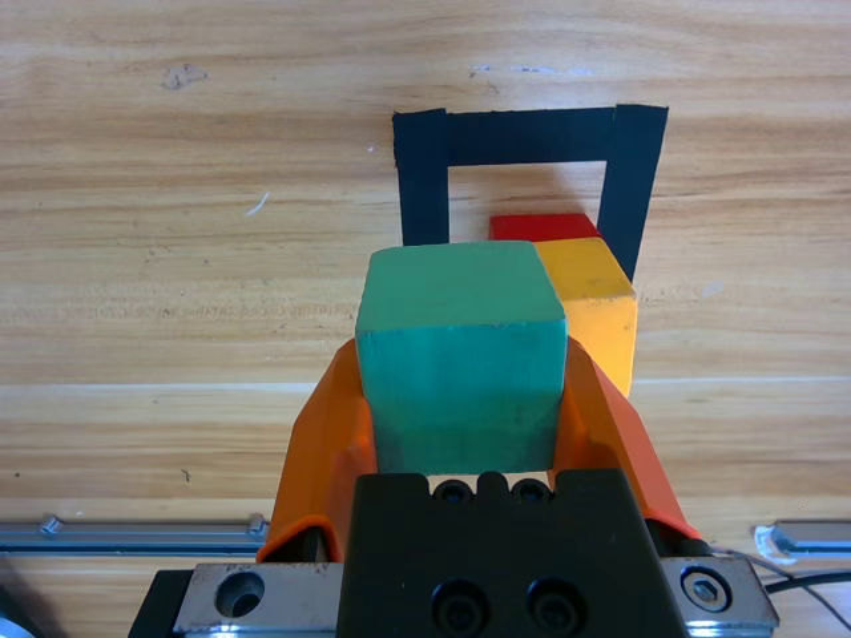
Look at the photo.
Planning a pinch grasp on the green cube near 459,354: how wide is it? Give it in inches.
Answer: 1.7 in
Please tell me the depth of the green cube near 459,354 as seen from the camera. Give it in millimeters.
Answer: 107 mm
